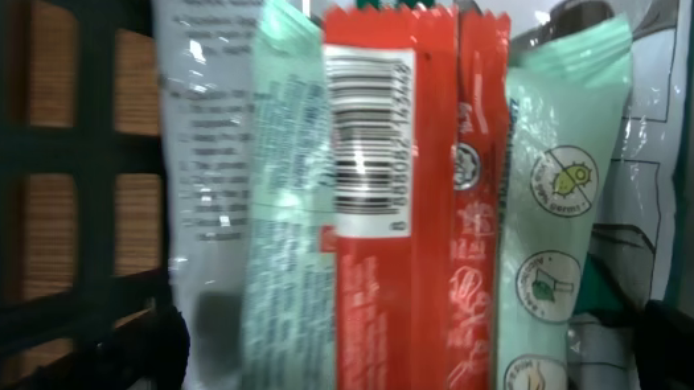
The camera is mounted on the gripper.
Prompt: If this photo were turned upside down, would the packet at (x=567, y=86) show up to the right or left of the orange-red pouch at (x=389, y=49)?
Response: left

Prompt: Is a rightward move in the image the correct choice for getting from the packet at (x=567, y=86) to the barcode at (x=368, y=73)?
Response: no

